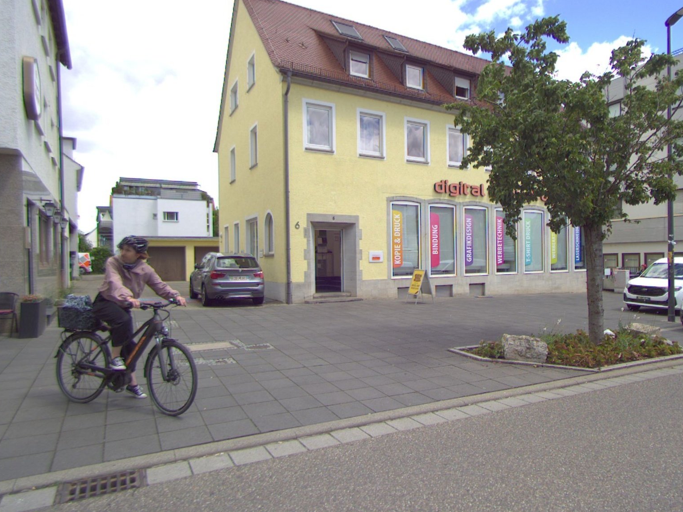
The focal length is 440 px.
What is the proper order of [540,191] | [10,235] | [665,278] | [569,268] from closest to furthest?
1. [540,191]
2. [10,235]
3. [665,278]
4. [569,268]

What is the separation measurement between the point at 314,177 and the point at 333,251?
17.9 feet

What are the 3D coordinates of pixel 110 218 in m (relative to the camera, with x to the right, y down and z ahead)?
(-25.17, -3.89, 50.39)

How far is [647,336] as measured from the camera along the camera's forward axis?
25.9ft

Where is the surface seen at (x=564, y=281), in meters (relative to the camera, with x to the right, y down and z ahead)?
(11.00, 1.22, 20.86)

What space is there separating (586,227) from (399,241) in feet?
30.9

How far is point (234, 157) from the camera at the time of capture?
20434 mm

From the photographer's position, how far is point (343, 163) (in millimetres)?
15610

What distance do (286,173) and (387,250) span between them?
460 centimetres

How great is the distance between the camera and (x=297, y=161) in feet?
48.7

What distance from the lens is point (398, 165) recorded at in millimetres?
16588

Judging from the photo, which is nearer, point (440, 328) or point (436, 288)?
point (440, 328)

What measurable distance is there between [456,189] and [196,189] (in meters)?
38.8

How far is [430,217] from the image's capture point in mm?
17329

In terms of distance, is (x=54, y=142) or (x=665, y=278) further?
(x=54, y=142)

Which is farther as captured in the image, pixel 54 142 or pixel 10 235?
pixel 54 142

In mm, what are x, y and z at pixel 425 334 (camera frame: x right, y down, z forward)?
(1646, 1470, 8447)

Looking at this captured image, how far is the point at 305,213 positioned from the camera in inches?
590

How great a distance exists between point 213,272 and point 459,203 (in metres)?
10.0

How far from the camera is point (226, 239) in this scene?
2338 centimetres

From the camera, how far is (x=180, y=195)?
163 ft

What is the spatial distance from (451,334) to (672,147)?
4.99 metres

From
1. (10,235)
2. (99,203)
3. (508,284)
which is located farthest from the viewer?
(99,203)
